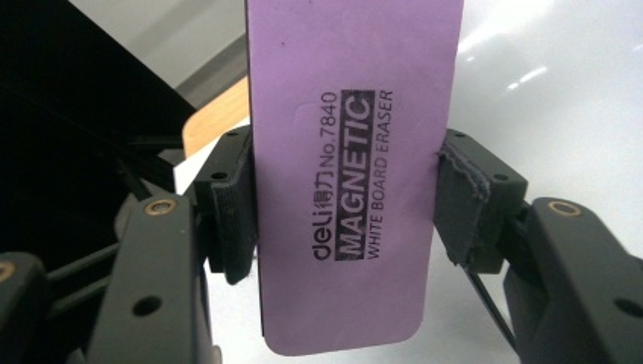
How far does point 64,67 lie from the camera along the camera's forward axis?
836 millimetres

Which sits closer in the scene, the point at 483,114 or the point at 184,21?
the point at 483,114

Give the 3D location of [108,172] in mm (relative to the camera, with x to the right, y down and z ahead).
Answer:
(-714, -34, 1094)

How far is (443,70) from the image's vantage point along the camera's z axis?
0.302ft

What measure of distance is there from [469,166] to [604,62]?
0.697 feet

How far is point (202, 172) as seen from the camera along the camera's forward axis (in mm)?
82

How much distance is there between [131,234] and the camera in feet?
0.215

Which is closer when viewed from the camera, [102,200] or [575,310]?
[575,310]

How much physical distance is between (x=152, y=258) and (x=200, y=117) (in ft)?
1.326

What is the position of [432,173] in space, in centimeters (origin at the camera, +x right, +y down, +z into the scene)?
(3.4, -0.3, 10.0)

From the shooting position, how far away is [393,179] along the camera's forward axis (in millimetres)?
98

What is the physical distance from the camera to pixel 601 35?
0.226 meters

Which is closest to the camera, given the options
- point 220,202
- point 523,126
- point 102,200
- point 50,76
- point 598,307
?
point 598,307

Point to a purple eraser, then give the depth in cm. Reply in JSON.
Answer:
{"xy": [352, 166], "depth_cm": 9.6}

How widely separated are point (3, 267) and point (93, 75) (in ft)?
3.449

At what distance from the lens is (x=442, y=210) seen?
98 millimetres

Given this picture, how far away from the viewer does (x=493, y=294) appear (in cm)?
18.5

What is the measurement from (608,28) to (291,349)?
288 mm
